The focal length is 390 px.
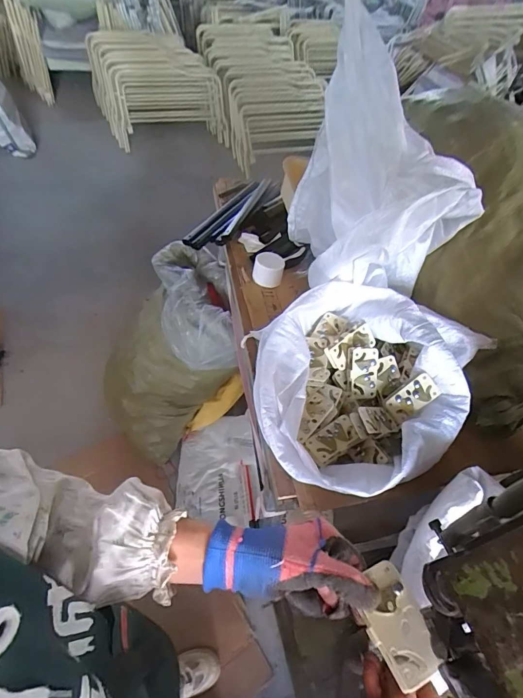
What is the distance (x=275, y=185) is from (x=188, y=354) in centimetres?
54.3

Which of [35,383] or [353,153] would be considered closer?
[353,153]

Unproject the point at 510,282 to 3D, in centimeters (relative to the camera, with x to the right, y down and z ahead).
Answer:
(43.6, -11.6, 66.6)

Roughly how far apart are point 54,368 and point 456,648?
196.5cm

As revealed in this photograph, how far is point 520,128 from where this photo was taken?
76.1 cm

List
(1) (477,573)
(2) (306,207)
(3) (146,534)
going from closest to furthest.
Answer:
(1) (477,573), (3) (146,534), (2) (306,207)

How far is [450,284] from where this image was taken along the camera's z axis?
2.203 feet

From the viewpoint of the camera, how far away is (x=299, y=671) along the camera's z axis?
1.038 meters

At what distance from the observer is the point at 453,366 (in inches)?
21.90

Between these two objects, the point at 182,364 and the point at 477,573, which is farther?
the point at 182,364

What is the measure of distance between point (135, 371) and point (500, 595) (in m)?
1.280

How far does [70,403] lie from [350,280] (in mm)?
1636

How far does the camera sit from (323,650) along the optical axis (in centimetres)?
104.7

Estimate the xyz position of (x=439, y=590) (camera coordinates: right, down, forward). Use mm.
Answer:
(94, 127, 194)

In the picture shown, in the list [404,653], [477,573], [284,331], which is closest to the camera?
[477,573]

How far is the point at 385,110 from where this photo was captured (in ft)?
1.965

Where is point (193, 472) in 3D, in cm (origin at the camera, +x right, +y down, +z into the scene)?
(-25.7, 47.4, 146.3)

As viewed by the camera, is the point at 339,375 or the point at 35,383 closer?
the point at 339,375

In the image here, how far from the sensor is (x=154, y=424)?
4.509 feet

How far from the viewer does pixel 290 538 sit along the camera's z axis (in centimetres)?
32.0

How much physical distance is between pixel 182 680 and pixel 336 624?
1.456 feet

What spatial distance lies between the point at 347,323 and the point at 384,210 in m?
0.180

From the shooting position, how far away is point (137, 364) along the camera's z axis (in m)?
1.302
